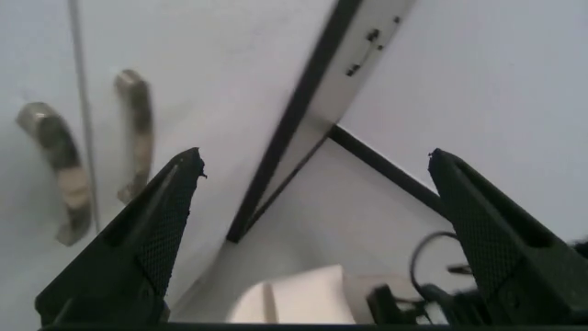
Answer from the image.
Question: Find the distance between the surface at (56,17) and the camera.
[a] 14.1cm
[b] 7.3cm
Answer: [a] 14.1cm

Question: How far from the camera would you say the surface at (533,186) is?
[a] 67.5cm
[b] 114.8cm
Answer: [b] 114.8cm

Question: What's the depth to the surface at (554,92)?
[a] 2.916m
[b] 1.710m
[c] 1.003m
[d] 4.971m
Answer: [c] 1.003m

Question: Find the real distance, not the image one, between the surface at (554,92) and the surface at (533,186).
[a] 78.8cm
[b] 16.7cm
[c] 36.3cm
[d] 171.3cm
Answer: [c] 36.3cm

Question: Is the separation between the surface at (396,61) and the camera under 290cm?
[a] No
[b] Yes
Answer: [b] Yes

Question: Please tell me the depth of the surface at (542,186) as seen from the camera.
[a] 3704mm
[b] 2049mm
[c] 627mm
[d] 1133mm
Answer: [d] 1133mm

